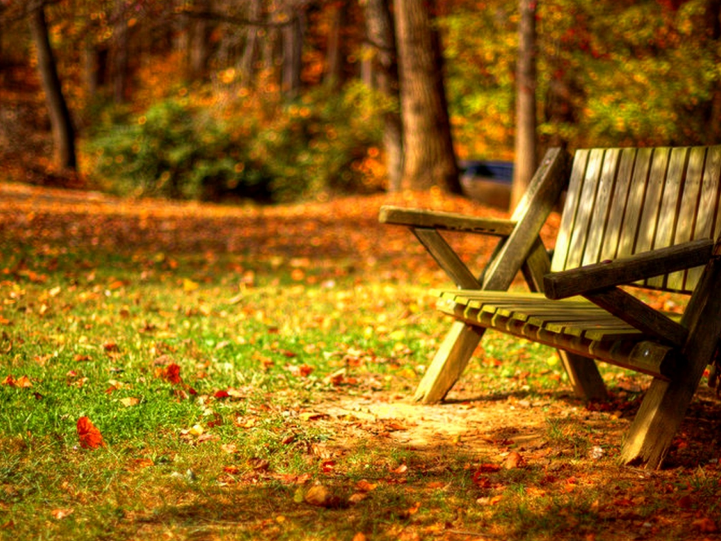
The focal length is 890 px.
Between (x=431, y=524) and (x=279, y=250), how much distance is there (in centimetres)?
678

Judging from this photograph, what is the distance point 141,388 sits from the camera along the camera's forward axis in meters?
4.16

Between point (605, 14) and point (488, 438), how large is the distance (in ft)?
45.5

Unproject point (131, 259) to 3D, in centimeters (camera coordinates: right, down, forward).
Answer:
(-216, -10, 830)

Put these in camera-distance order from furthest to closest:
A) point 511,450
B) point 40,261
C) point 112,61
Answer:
point 112,61 > point 40,261 > point 511,450

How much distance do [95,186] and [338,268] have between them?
9.71 metres

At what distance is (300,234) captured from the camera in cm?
1063

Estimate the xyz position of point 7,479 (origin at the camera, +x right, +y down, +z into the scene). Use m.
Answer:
(-1.24, 0.73, 3.08)

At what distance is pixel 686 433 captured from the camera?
3.93 metres

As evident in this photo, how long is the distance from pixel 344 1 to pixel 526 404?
10.7 meters

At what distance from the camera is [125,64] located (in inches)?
1215

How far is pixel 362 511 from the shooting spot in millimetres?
2972

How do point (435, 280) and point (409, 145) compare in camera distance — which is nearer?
point (435, 280)

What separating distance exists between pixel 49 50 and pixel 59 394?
1431 centimetres

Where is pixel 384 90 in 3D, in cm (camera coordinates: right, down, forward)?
(40, -308, 1522)

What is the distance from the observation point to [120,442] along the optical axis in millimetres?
3504

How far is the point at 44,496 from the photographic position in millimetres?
2951

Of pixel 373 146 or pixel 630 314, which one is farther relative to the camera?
pixel 373 146

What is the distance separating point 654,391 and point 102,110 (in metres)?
22.3

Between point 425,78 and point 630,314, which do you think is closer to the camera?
point 630,314

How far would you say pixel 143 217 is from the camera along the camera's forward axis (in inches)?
453

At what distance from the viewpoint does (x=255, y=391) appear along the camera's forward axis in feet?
14.2

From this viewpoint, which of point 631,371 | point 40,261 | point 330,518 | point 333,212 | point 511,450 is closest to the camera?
point 330,518
